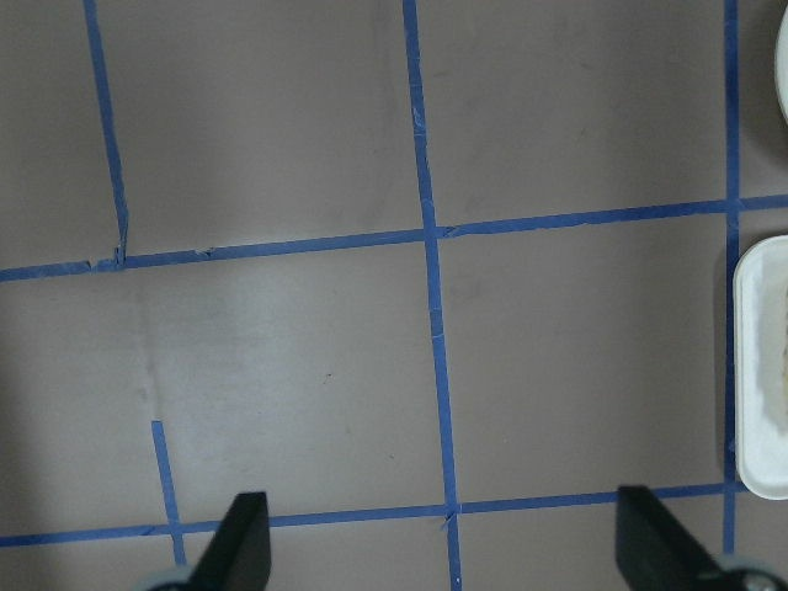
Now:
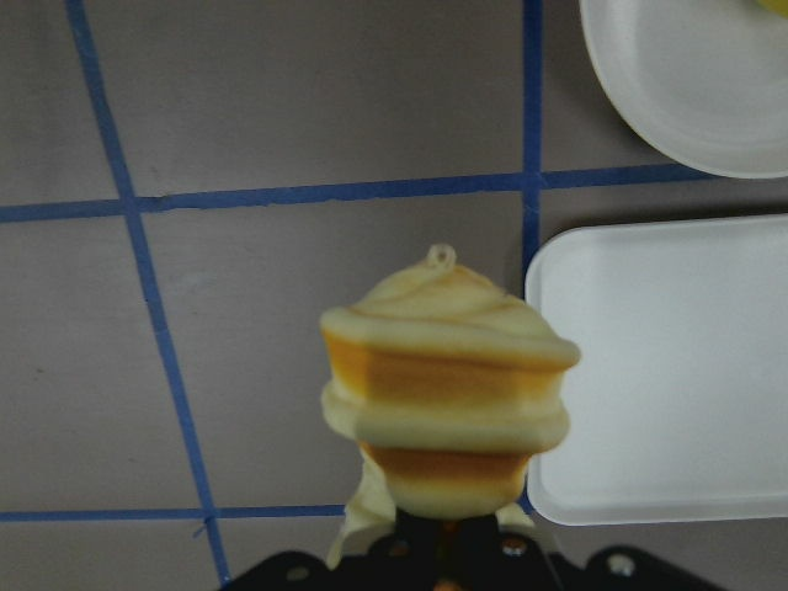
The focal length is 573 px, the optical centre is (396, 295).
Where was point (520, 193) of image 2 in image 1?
[724, 215]
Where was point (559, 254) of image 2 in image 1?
[756, 260]
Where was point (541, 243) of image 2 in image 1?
[742, 251]
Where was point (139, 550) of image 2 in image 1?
[382, 553]
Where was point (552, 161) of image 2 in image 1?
[748, 190]
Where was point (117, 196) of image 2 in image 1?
[422, 226]
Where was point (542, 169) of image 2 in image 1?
[740, 196]
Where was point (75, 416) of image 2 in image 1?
[351, 416]
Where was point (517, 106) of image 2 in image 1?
[722, 152]
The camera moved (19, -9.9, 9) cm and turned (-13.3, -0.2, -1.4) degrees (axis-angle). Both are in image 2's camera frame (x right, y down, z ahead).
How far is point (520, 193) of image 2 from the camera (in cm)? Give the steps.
Same point in image 1: (724, 215)
Lens distortion: small
Corrected for the turn = (724, 215) rotated by (13.3, 0.2, 1.4) degrees = (750, 81)
Parallax in x = 750 − 520 = 230 px
Pixels from centre = 750 − 396 = 354 px
Depth = (focal length × move right − pixels from centre × move ahead) ÷ parallax = (573 × 19 − 354 × 9) ÷ 230 = (10887 − 3186) ÷ 230 = 7701 ÷ 230 = 33.5 cm
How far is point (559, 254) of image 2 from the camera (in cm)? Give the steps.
Same point in image 1: (756, 260)
Lens distortion: small
Corrected for the turn = (756, 260) rotated by (13.3, 0.2, 1.4) degrees = (776, 131)
Parallax in x = 776 − 559 = 217 px
Pixels from centre = 776 − 396 = 380 px
Depth = (focal length × move right − pixels from centre × move ahead) ÷ parallax = (573 × 19 − 380 × 9) ÷ 217 = (10887 − 3420) ÷ 217 = 7467 ÷ 217 = 34.4 cm
